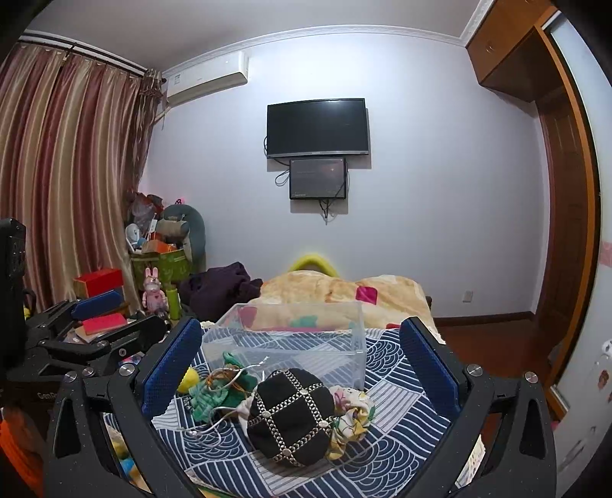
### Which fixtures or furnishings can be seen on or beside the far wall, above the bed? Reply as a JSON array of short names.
["air conditioner", "large dark screen", "smaller dark panel", "striped curtain", "wooden cabinet"]

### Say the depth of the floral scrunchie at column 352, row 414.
About 0.18 m

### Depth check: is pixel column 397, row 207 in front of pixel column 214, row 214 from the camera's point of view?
Yes

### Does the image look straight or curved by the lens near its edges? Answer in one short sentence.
The image looks curved near its edges, as with a wide-angle lens.

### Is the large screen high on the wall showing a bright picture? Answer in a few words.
No, it is dark.

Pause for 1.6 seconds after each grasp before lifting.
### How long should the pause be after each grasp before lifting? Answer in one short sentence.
The pause should be 1.6 seconds.

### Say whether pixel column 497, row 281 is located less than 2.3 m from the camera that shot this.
Yes

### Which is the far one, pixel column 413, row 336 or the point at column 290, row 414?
The point at column 290, row 414

